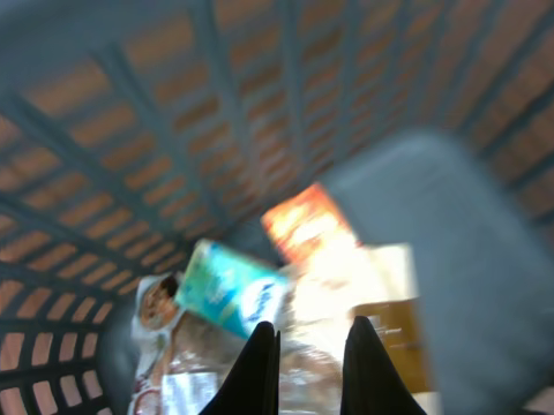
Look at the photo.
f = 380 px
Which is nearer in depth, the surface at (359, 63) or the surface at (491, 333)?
The surface at (359, 63)
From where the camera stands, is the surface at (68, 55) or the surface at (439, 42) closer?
The surface at (68, 55)
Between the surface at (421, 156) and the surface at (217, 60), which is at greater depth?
The surface at (421, 156)
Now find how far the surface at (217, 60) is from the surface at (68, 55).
55 mm
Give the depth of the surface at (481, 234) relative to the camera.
319 mm
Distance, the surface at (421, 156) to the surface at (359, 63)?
165 mm
